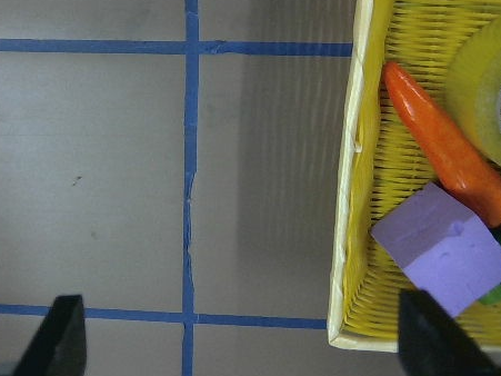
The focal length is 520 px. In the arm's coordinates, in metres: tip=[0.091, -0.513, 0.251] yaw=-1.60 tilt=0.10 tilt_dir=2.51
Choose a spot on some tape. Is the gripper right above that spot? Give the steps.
Tape: pixel (482, 67)
Spot straight below the gripper: (235, 131)
Error right in the image ≈ 0.163 m
Error up in the image ≈ 0.052 m
Image right, in the arm's axes = (cos(yaw), sin(yaw)) = (cos(-1.60), sin(-1.60)) = (-0.029, -1.000)
Image up, in the arm's axes = (-sin(yaw), cos(yaw)) = (1.000, -0.029)
Move = error right × image right + error up × image up = 0.163 × (-0.029, -1.000) + 0.052 × (1.000, -0.029) = (0.047, -0.165) m
New position = tip + move = (0.091, -0.513) + (0.047, -0.165) = (0.138, -0.678) m
Length of the move = √(0.047² + (-0.165)²) = 0.172 m
Lined up (within 0.02 m)? 0.172 ≥ 0.02, so no
